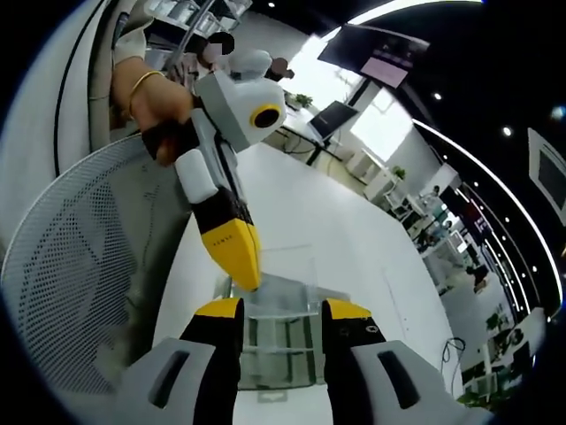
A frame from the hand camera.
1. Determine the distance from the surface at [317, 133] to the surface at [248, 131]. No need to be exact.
About 0.8 m.
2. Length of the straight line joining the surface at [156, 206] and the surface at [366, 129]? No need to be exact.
About 5.3 m.
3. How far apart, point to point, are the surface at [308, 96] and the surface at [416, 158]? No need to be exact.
About 4.1 m.
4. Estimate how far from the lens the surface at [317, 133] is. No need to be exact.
About 0.9 m.
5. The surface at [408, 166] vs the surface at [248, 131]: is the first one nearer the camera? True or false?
False.
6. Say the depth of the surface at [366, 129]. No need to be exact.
About 4.3 m.
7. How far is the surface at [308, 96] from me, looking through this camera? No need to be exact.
About 2.8 m.
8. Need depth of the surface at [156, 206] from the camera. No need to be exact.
About 0.2 m.
